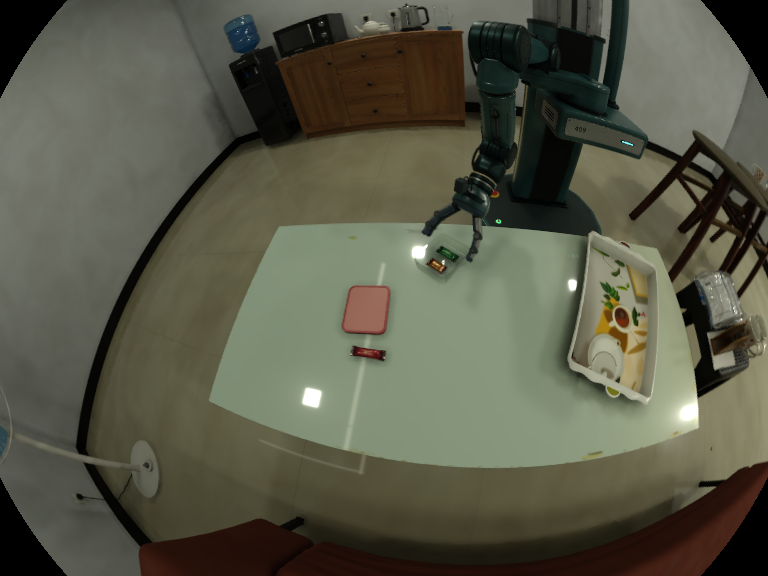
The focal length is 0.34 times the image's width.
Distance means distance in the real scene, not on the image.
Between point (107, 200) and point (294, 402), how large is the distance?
2269mm

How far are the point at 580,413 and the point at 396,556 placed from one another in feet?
2.357

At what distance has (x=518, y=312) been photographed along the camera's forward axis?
45.1cm

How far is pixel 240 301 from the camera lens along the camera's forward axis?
3.708 feet

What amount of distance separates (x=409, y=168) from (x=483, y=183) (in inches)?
44.85

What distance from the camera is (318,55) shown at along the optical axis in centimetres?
130.4

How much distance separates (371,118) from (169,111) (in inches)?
77.59

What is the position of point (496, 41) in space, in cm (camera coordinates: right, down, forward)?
(16.6, -36.4, 23.0)

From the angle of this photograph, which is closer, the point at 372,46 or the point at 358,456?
the point at 358,456

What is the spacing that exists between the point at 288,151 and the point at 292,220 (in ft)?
3.440

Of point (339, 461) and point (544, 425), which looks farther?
point (339, 461)

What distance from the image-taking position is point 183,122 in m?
1.614

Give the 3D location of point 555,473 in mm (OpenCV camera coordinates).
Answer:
(555, 600, 550)

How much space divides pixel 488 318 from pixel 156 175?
2682 mm

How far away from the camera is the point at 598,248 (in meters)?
0.482

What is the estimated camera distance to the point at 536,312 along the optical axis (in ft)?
1.455

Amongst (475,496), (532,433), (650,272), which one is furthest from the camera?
(475,496)

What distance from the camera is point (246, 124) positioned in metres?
2.238

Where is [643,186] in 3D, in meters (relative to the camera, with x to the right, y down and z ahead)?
(1.965, -0.768, 1.129)

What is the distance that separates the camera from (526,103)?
560mm

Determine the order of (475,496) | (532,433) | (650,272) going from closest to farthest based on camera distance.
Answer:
1. (532,433)
2. (650,272)
3. (475,496)

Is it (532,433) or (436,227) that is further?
(436,227)

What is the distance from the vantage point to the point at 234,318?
1083 millimetres
